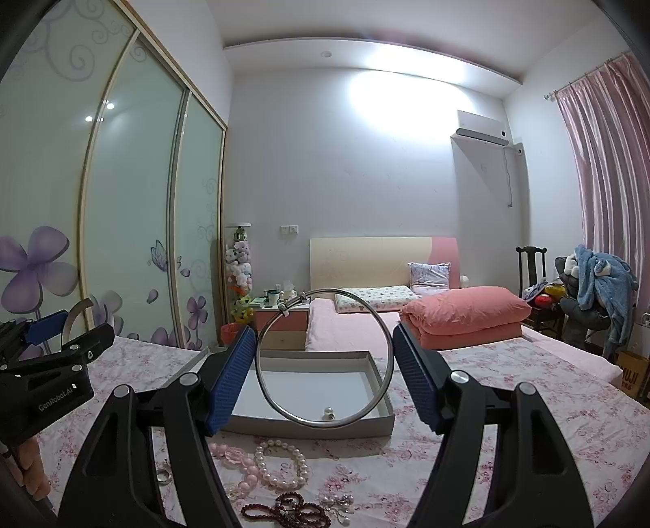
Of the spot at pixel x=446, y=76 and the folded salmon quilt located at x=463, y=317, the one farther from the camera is the spot at pixel x=446, y=76.
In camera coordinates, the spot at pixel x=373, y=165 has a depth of two hundred thirty centimetres.
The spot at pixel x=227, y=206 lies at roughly two hundred thirty-one centimetres from the camera.
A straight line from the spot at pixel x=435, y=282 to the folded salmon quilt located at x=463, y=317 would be one hundred ten centimetres long.
